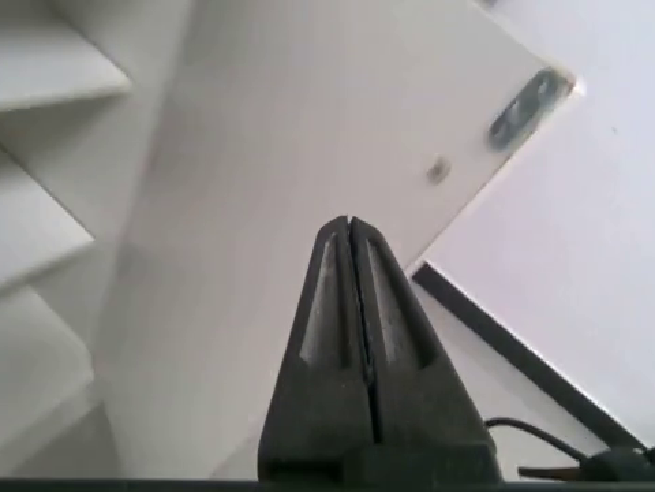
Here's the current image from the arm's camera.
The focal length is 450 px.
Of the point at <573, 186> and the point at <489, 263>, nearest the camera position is the point at <573, 186>.
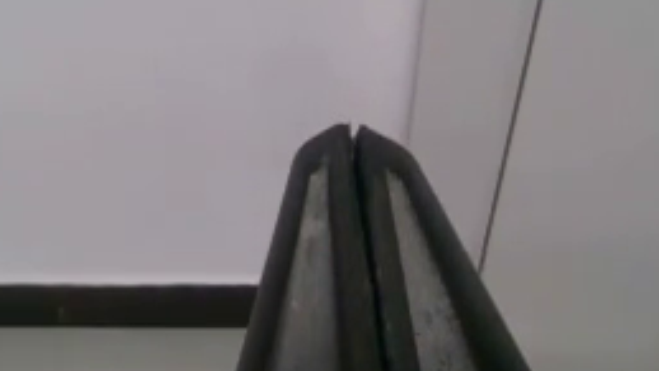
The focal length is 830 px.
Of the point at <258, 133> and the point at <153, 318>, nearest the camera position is the point at <258, 133>.
